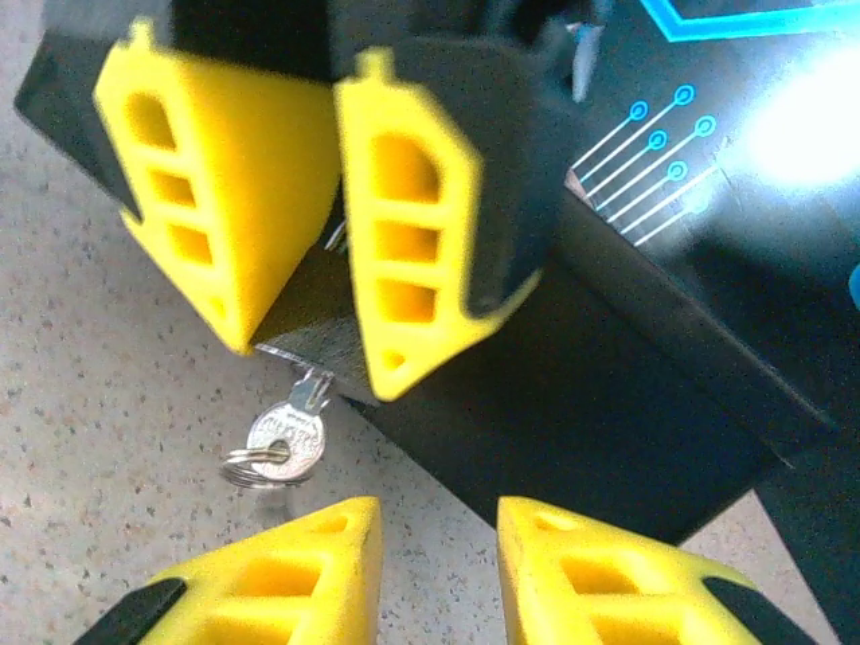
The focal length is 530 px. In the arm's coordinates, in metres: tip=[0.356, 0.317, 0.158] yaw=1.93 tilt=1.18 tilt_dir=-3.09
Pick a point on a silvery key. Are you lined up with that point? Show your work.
Silvery key: pixel (286, 436)
Where the gripper would land if it went straight down: (206, 616)
Error right in the image ≈ -0.022 m, after correcting for the viewing angle (in raw pixels, the point is right of the landing spot)
Error up in the image ≈ 0.020 m
Image right, in the arm's axes = (cos(yaw), sin(yaw)) = (cos(1.93), sin(1.93)) = (-0.352, 0.936)
Image up, in the arm's axes = (-sin(yaw), cos(yaw)) = (-0.936, -0.352)
Move = error right × image right + error up × image up = -0.022 × (-0.352, 0.936) + 0.020 × (-0.936, -0.352) = (-0.011, -0.028) m
New position = tip + move = (0.356, 0.317) + (-0.011, -0.028) = (0.345, 0.289) m
Distance to move = √((-0.011)² + (-0.028)²) = 0.030 m
Lined up (within 0.02 m)? 0.030 ≥ 0.02, so no
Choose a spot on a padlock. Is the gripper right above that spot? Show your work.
Padlock: pixel (323, 337)
Where the gripper would land if it went straight down: (206, 616)
Error right in the image ≈ -0.024 m, after correcting for the viewing angle (in raw pixels, the point is right of the landing spot)
Error up in the image ≈ 0.035 m
Image right, in the arm's axes = (cos(yaw), sin(yaw)) = (cos(1.93), sin(1.93)) = (-0.352, 0.936)
Image up, in the arm's axes = (-sin(yaw), cos(yaw)) = (-0.936, -0.352)
Move = error right × image right + error up × image up = -0.024 × (-0.352, 0.936) + 0.035 × (-0.936, -0.352) = (-0.024, -0.035) m
New position = tip + move = (0.356, 0.317) + (-0.024, -0.035) = (0.332, 0.282) m
Distance to move = √((-0.024)² + (-0.035)²) = 0.042 m
Lined up (within 0.02 m)? 0.042 ≥ 0.02, so no
